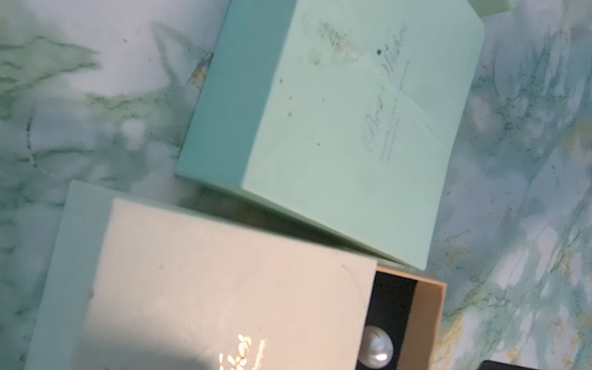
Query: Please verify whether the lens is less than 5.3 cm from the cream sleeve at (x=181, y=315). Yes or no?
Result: no
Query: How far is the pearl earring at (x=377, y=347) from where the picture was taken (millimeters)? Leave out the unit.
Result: 150
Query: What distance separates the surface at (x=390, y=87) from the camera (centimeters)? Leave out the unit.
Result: 13.4
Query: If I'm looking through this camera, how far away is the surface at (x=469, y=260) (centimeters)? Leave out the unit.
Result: 26.7
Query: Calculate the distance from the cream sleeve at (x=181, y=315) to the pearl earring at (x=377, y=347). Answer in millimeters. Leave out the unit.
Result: 88
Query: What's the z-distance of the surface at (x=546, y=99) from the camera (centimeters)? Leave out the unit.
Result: 33.1
